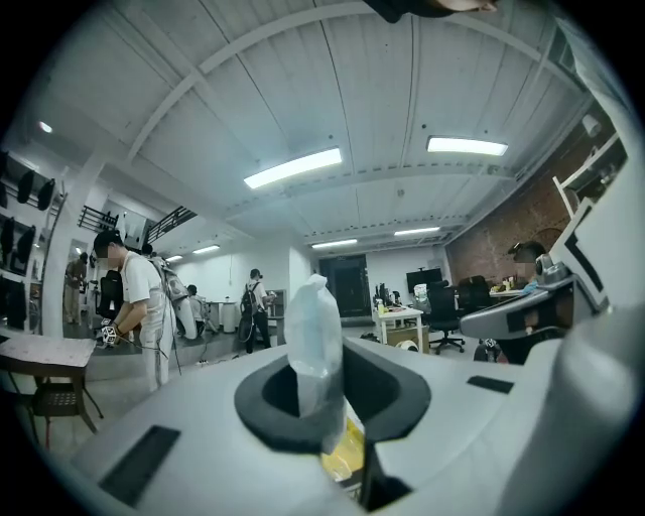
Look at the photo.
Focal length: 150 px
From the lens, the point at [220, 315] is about 11 ft away.
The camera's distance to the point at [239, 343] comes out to 9 ft.
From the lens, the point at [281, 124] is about 4 ft away.
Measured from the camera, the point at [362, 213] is 11 ft away.
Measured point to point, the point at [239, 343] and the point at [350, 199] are 12 ft apart.
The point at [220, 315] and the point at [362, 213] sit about 14 ft from each other.
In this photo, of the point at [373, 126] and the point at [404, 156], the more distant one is the point at [404, 156].
